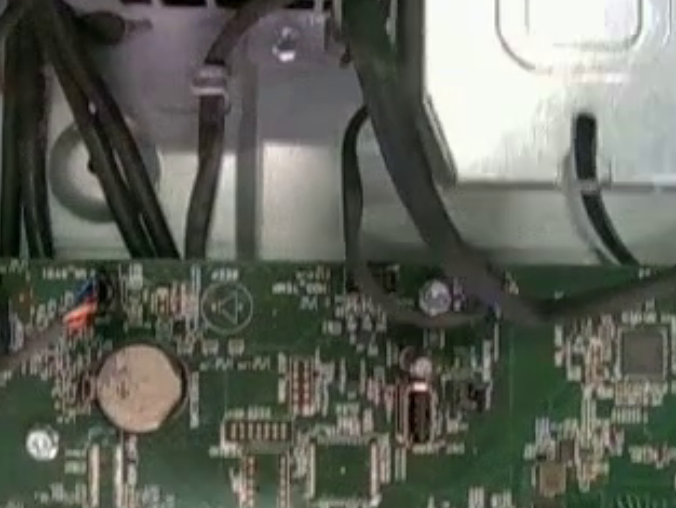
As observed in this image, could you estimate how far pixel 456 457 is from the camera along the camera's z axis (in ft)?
0.689

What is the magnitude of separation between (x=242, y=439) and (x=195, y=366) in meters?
0.021

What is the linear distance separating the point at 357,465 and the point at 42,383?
7.9 centimetres

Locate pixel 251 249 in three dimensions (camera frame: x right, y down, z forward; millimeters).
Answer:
(-23, -1, 223)

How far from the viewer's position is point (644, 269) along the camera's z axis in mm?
214

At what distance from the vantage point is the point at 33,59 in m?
0.222

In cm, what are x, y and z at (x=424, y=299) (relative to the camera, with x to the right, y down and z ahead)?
(2.1, 1.1, 21.1)

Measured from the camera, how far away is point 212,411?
0.679ft

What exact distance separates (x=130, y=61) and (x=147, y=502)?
113 millimetres

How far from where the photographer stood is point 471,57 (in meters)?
0.130

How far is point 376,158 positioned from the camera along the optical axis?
22.5 cm

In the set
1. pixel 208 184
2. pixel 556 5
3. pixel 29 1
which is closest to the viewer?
pixel 556 5

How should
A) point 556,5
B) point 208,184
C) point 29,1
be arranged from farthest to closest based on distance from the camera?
point 208,184 > point 29,1 > point 556,5

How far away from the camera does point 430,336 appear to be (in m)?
0.211

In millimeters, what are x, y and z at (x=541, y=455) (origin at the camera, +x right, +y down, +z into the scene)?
(50, 50, 211)

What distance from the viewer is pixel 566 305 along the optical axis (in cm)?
20.1

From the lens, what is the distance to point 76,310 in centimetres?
18.5

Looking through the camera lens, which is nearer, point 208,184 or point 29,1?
point 29,1

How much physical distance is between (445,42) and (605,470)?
129 millimetres

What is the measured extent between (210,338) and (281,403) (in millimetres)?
23

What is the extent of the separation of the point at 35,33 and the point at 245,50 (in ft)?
0.177

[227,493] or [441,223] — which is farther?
[227,493]

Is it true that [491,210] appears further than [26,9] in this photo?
Yes
